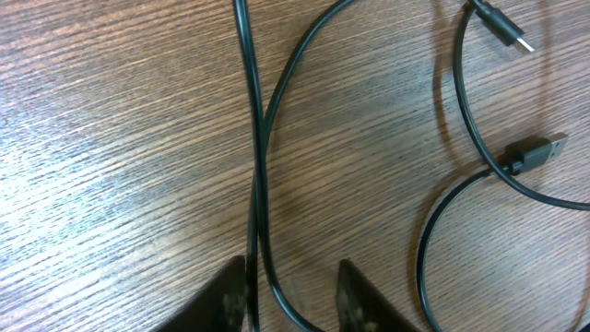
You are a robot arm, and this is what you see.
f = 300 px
To be level with the plug @ (x=536, y=150), the gripper must still advance 6.1 cm.
To be in line with the plug @ (x=536, y=150), the fingertips should slide 11.7 cm to the right.
In the eye-in-hand camera, the up/down gap between the gripper's aim and the plug @ (x=536, y=150) is 1.6 cm up.
